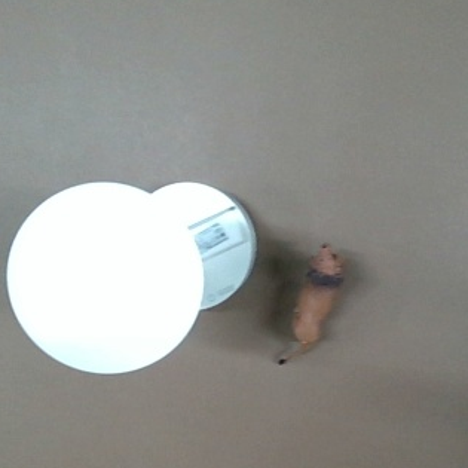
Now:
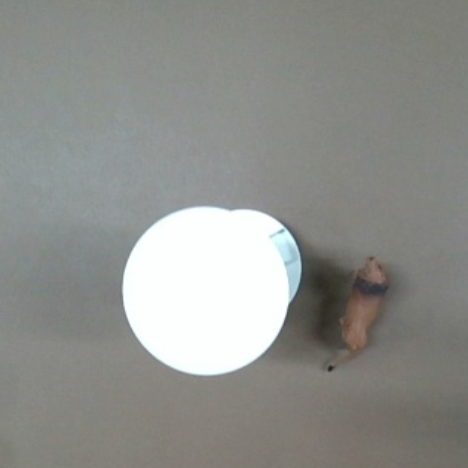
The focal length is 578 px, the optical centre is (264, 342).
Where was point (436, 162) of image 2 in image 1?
[411, 139]
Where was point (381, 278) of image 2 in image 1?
[334, 269]
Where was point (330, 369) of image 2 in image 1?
[281, 362]
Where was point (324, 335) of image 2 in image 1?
[277, 324]
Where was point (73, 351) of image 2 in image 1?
[10, 324]
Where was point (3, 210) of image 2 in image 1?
out of view
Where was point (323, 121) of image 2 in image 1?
[287, 85]
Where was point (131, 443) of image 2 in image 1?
[70, 424]
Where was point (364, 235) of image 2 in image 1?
[327, 217]
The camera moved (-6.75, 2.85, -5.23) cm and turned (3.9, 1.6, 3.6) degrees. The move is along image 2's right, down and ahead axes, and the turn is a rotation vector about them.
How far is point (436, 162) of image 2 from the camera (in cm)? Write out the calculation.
Same point in image 1: (411, 139)
Lens distortion: small
Without the rotation = (411, 139) rotated by (-3.9, -1.6, -3.6) degrees = (380, 175)
Disparity in x = 380 − 436 = -56 px
Pixels from centre = 380 − 264 = 116 px
Depth = (focal length × move right − pixels from centre × move ahead) / disparity = (578 × (-6.75) − 116 × (-5.23)) / (-56) = (-3901.5 − (-606.68)) / (-56) = -3294.82 / (-56) = 58.8 cm
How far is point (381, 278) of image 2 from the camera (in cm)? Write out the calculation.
Same point in image 1: (334, 269)
Lens distortion: small
Without the rotation = (334, 269) rotated by (-3.9, -1.6, -3.6) degrees = (314, 305)
Disparity in x = 314 − 381 = -67 px
Pixels from centre = 314 − 264 = 50 px
Depth = (focal length × move right − pixels from centre × move ahead) / disparity = (578 × (-6.75) − 50 × (-5.23)) / (-67) = (-3901.5 − (-261.5)) / (-67) = -3640 / (-67) = 54.3 cm
